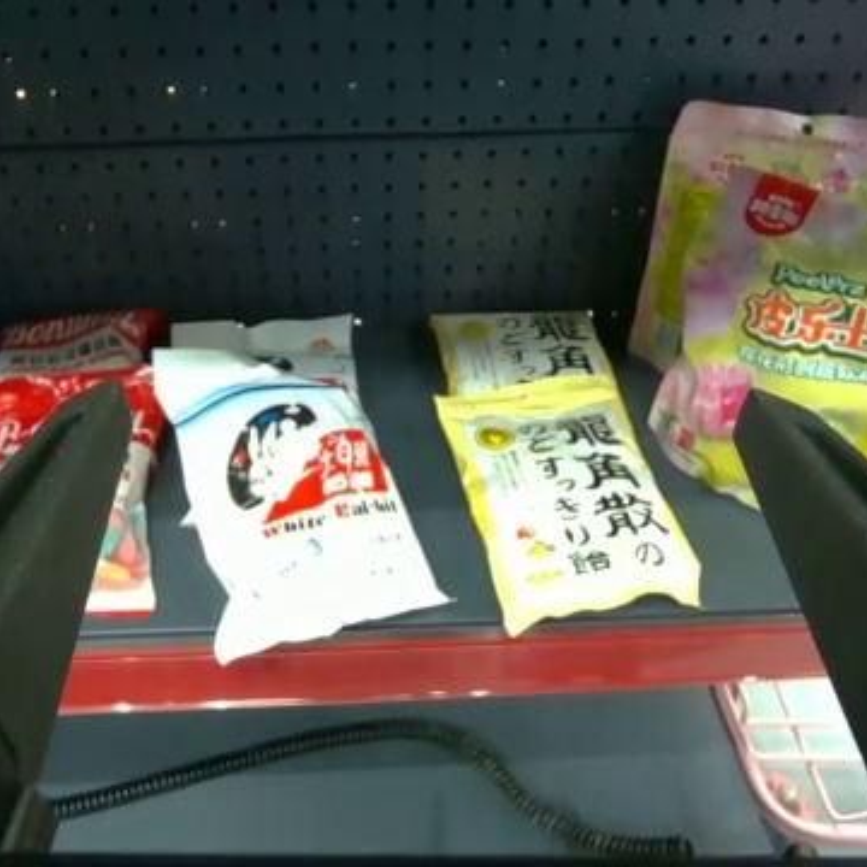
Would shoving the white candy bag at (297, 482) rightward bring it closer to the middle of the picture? Yes
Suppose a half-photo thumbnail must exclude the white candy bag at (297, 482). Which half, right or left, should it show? Right
